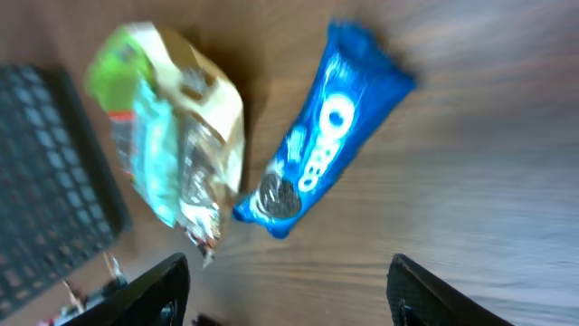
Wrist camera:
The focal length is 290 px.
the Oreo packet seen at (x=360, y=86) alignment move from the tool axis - right by 4.1 cm; up by 4.1 cm
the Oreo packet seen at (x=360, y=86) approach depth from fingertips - 9.9 cm
